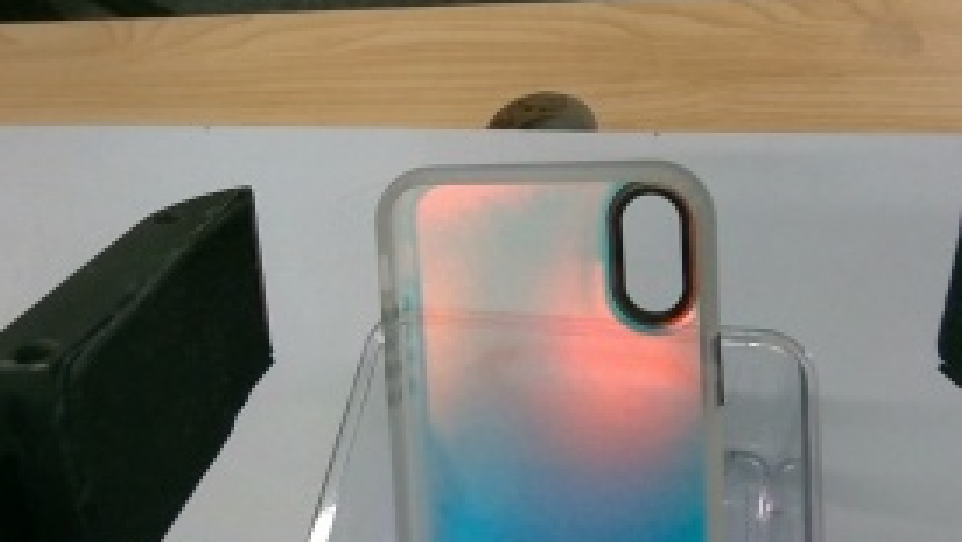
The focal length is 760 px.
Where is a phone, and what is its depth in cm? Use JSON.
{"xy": [547, 260], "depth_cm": 16.4}
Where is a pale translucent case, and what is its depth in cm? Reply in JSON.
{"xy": [767, 414], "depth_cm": 21.8}
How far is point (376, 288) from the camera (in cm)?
27.3
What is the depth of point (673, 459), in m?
0.16
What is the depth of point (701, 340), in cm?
15.8
